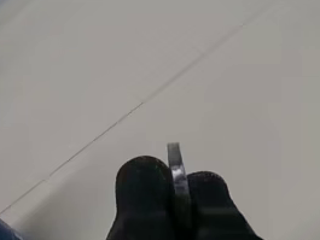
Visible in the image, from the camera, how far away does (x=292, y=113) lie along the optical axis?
0.229m

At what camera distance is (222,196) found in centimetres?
8.8

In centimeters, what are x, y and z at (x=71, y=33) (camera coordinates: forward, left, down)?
(43.0, 7.9, -7.7)

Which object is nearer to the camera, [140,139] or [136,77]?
[140,139]

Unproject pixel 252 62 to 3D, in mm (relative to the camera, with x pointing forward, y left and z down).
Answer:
(271, -51, -31)

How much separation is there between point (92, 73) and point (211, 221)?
29.0cm

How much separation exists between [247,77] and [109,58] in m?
0.130

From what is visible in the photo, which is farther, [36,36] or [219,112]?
[36,36]

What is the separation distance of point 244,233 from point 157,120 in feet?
0.669

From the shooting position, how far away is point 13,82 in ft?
1.391

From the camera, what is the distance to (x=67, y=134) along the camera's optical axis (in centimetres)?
31.6

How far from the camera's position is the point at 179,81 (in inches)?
11.55

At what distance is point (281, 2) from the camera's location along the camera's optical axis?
297mm

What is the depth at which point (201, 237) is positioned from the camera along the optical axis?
7.4 cm

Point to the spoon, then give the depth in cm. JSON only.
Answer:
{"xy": [174, 157], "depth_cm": 10.2}

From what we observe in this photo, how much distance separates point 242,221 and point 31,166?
0.253 meters

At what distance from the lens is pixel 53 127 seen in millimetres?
331

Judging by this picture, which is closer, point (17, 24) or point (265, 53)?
point (265, 53)
